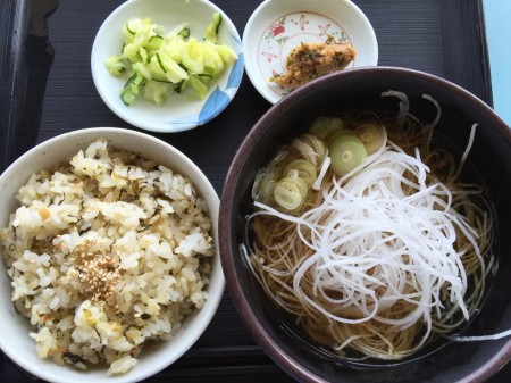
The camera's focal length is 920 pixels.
Question: How far away from the viewer does pixel (292, 275) sit? Give it in centimetres.
Answer: Somewhere near 49.8 cm.

Question: How far away from the viewer does pixel (306, 165) sit? Give it in centimetres.
Answer: Maybe 50.3 cm.

Question: What distance separates the sliced green onion near (346, 153) from the camera? Give it in centimetres.
Answer: I'd say 50.1 cm.

Question: Taking depth into account, what's the distance between pixel (292, 275) and the sliced green onion near (346, 153)? Give it in centimetres.
Answer: I'd say 7.2 cm.

Question: Give me the range from the camera to pixel (450, 10). Give it in centimetres.
Answer: Approximately 59.2 cm.

Question: the depth at pixel (259, 30)? Give it in centimetres.
Answer: Close to 58.4 cm.

